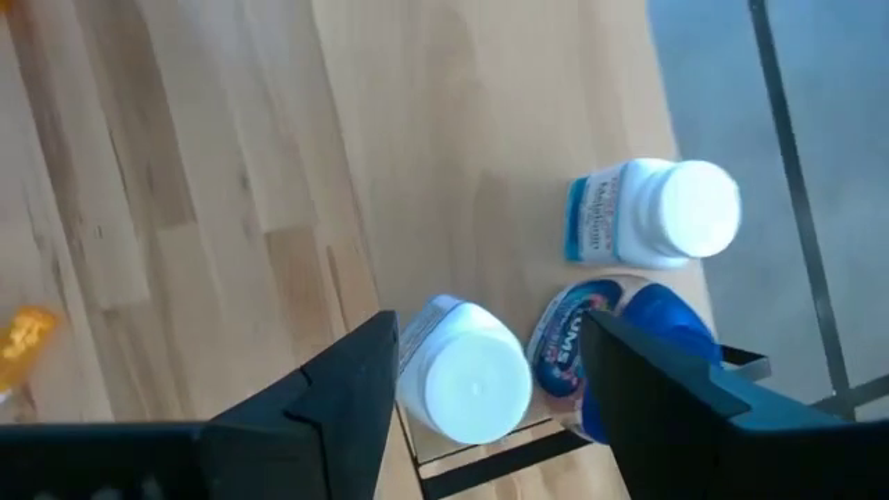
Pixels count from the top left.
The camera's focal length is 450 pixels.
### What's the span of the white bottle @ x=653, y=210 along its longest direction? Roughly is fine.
8 cm.

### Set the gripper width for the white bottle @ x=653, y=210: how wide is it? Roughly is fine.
5 cm.

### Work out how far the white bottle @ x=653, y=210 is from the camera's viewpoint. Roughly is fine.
18 cm.

